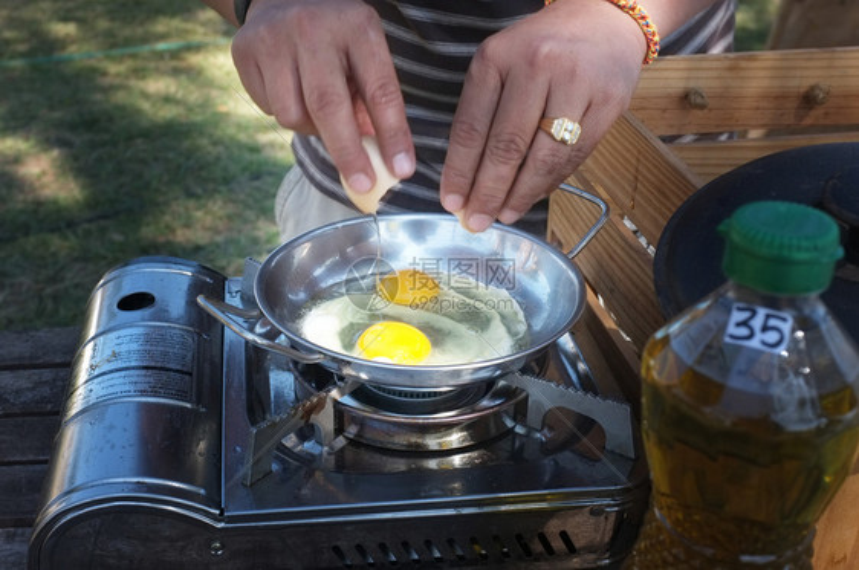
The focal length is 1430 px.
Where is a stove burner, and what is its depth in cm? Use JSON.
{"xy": [419, 411], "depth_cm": 76.4}
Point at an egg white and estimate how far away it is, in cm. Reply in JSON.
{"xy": [439, 320], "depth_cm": 84.3}
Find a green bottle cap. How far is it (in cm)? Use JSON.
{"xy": [780, 248], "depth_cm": 54.8}
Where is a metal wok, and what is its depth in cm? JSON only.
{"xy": [402, 249], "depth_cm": 89.5}
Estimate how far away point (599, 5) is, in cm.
82.2
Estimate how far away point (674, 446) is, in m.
0.627
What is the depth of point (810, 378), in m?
0.595
